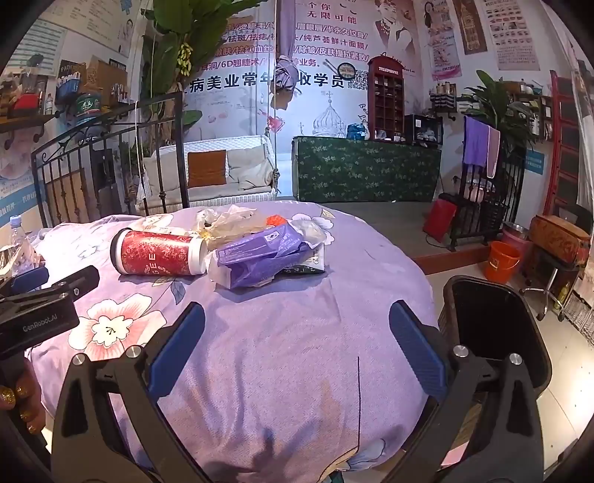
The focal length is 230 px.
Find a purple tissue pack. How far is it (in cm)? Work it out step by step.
Location: (256, 257)
Endpoints: (230, 269), (301, 235)
Apparent span = sqrt((301 - 230)^2 + (269 - 235)^2) = 79 px
Physical span ≈ 11.3 cm
Depth = focal length * physical span / apparent span = 230 * 11.3 / 79 = 32.9 cm
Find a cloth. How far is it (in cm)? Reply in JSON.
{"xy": [297, 384], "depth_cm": 19.0}
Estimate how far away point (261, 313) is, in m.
0.28
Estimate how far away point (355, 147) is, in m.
2.32
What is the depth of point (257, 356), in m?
0.22
